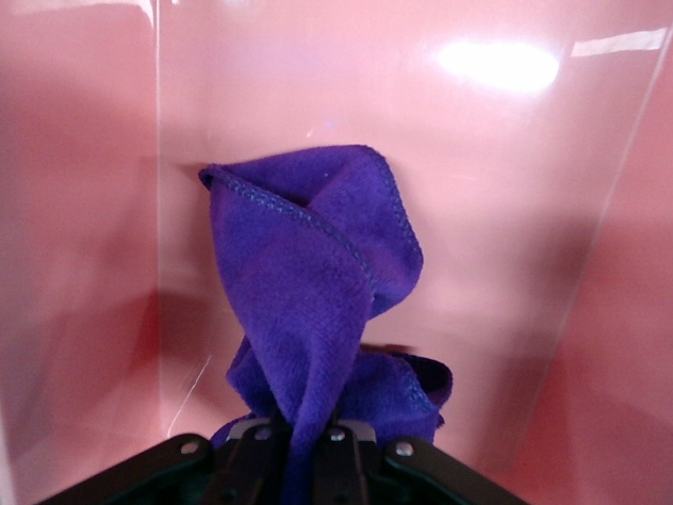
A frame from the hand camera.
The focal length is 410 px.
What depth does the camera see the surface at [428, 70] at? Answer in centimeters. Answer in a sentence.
The distance between the lens and the surface at [428, 70] is 18 cm.
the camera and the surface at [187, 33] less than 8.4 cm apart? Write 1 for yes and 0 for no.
0
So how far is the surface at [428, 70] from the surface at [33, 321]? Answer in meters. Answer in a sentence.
The segment joining the surface at [428, 70] and the surface at [33, 321] has a length of 0.18 m.
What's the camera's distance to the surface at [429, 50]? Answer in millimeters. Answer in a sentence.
The estimated depth of the surface at [429, 50] from the camera is 177 mm.
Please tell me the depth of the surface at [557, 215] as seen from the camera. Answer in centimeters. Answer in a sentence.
From the lens, the surface at [557, 215] is about 20 cm away.
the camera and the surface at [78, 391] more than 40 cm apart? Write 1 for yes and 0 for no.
0
